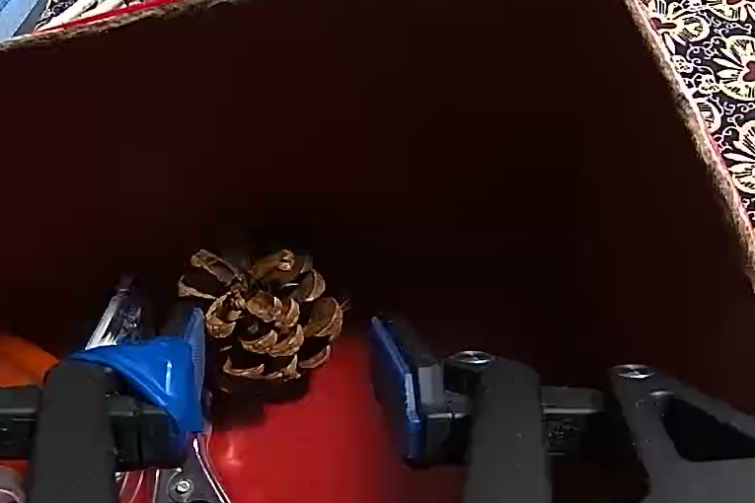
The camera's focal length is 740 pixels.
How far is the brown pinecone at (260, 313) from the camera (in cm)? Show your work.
Real size ≈ 3.7 cm
Endpoints: (260, 258), (261, 382)
Apparent size = sqrt((261 - 260)^2 + (382 - 258)^2) = 124 px
Distance from the camera = focal length * real size / apparent size = 740 * 3.7 / 124 = 22.1 cm
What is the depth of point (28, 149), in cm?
20.0
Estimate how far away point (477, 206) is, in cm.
20.7
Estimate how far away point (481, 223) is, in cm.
21.3
